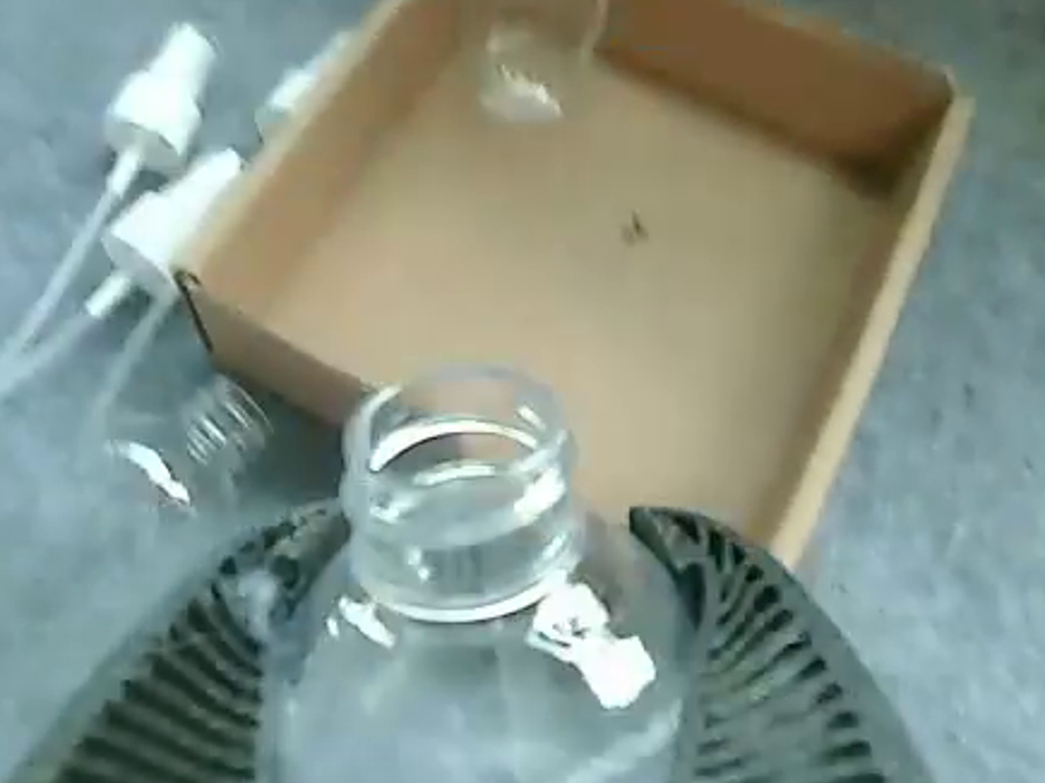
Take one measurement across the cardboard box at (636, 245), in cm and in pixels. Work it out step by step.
Real size ~ 15.4 cm
Edges: (301, 112), (884, 344)
Size in the image = sqrt((884 - 301)**2 + (344 - 112)**2) = 627 px
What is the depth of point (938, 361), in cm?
30.0
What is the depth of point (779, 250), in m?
0.313
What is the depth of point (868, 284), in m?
0.283
